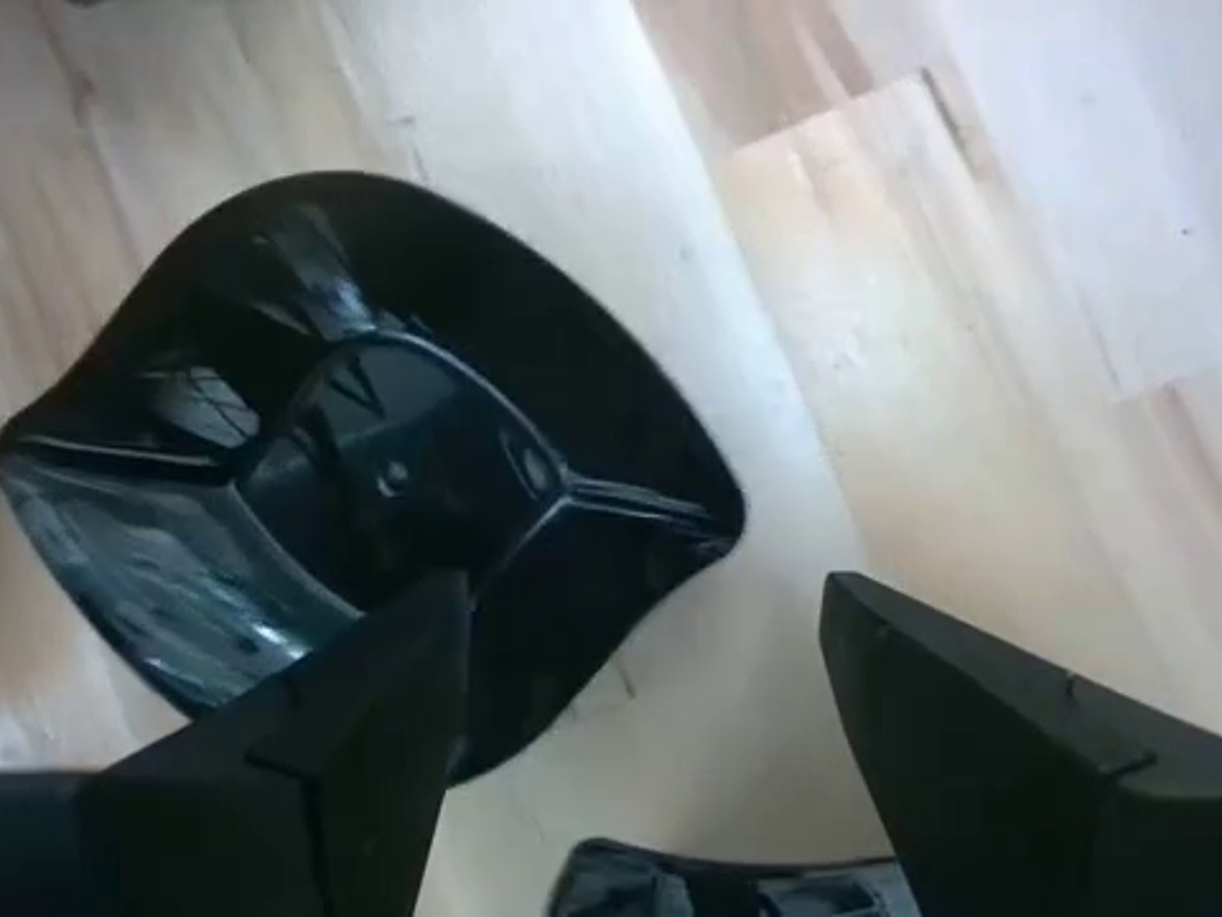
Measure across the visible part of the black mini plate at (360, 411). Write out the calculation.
True size ≈ 9.2 cm
Edge pixels: (150, 270), (573, 693)
Size in pixels = √((573 - 150)² + (693 - 270)²) = 598 px
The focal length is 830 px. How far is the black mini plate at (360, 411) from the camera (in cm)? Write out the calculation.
Depth = focal length · true size / size in pixels = 830 · 9.2 / 598 = 12.8 cm
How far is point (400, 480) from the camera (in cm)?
12.5
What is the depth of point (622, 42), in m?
0.138
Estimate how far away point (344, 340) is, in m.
0.124
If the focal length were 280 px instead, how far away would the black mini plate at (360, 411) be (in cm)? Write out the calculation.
Depth = focal length · true size / size in pixels = 280 · 9.2 / 598 = 4.3 cm
